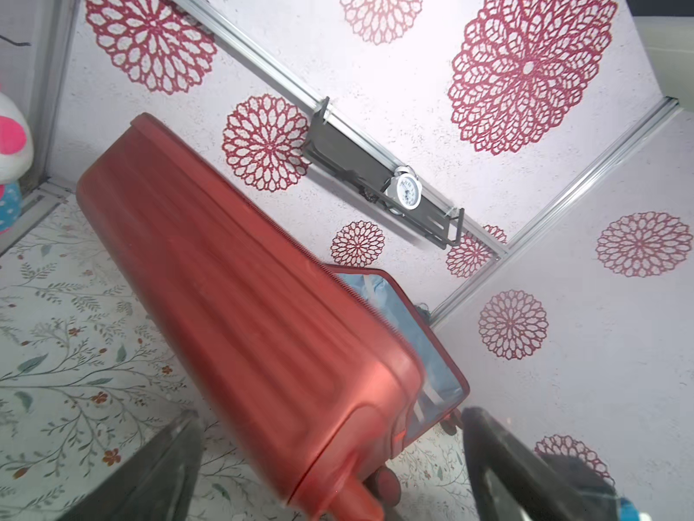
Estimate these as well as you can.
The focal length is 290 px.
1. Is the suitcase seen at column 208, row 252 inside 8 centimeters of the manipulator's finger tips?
No.
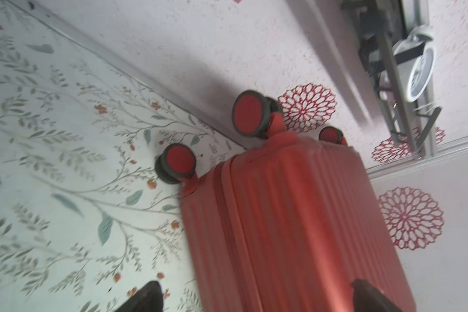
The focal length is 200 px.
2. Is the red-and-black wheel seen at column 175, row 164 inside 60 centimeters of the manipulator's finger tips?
Yes.
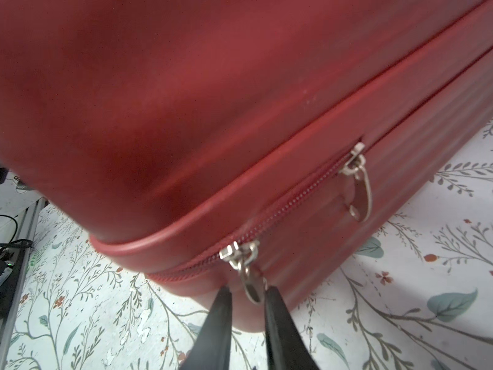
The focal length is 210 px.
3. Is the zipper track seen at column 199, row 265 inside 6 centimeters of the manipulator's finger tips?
Yes.
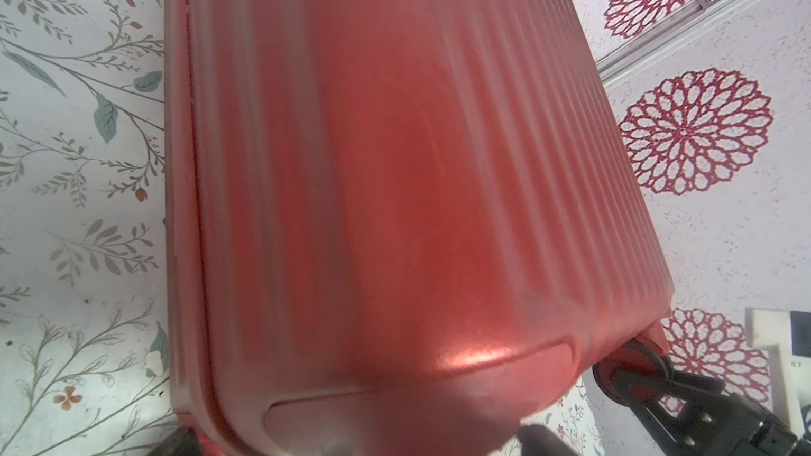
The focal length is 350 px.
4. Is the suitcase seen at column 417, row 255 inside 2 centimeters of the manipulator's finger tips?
No.
